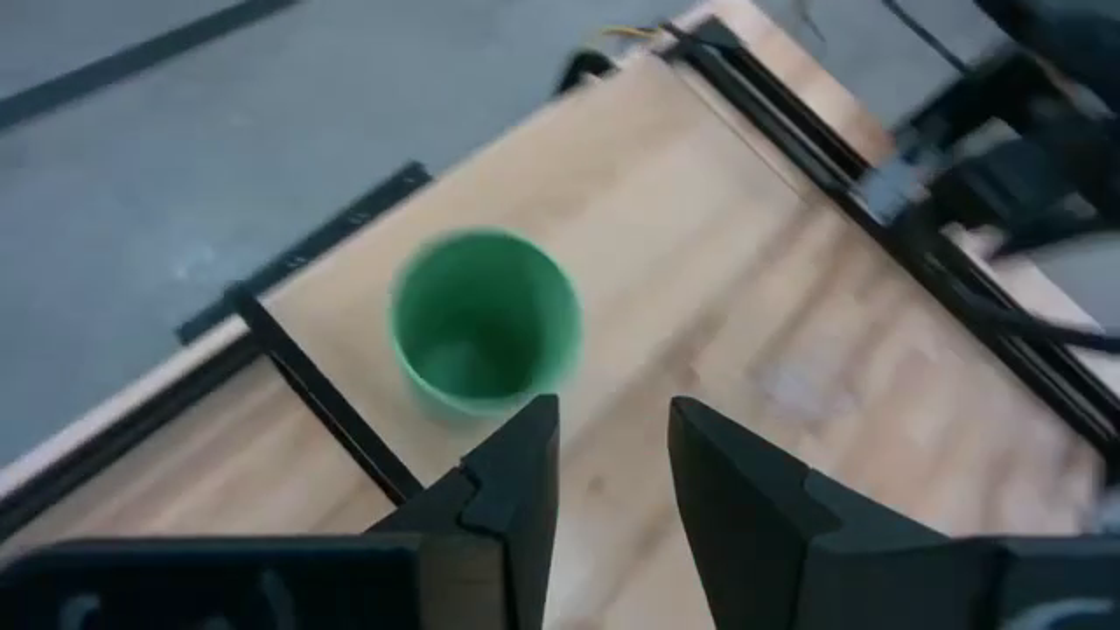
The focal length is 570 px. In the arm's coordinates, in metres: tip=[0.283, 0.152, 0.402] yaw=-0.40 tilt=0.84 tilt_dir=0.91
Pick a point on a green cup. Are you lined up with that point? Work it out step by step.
Green cup: at (482, 324)
Where the gripper would land if lowered vertically: (443, 555)
Error right in the picture ≈ -0.004 m
Error up in the picture ≈ 0.119 m
Picture right, in the arm's axes = (cos(yaw), sin(yaw)) = (cos(-0.40), sin(-0.40)) = (0.921, -0.389)
Picture up, in the arm's axes = (-sin(yaw), cos(yaw)) = (0.389, 0.921)
Move = error right * picture right + error up * picture up = -0.004 * (0.921, -0.389) + 0.119 * (0.389, 0.921) = (0.043, 0.111) m
Target = tip + move = (0.283, 0.152) + (0.043, 0.111) = (0.326, 0.263) m
Length of the move = sqrt(0.043^2 + 0.111^2) = 0.119 m
Lined up (within 0.02 m)? 0.119 >= 0.02, so no
